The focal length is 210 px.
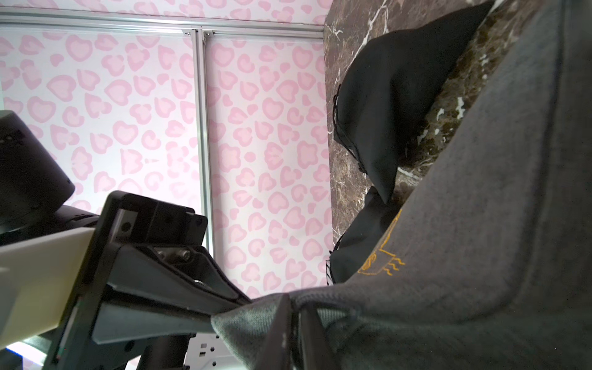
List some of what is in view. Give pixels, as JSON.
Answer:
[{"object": "grey pouch", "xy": [464, 250]}]

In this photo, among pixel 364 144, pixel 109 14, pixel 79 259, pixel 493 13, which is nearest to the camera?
pixel 79 259

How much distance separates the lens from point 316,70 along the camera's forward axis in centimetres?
71.6

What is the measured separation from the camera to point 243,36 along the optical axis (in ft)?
2.202

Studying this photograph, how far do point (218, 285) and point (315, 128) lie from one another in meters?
0.643

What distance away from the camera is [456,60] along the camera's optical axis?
0.213m

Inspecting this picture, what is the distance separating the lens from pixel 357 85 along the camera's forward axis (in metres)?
0.270

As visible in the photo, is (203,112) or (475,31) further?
(203,112)

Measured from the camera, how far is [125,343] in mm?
130

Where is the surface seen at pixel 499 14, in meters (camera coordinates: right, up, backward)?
(0.173, 0.134, -0.173)

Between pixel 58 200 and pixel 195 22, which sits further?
pixel 195 22

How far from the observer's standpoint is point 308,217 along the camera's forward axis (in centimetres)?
72.4

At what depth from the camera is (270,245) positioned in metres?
0.709

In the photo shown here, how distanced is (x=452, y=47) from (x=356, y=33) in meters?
0.285

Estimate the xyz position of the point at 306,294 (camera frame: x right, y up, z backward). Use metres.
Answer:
(0.006, -0.045, -0.091)

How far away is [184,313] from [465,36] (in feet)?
0.985

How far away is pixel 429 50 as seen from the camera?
0.197 m

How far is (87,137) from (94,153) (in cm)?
4.8
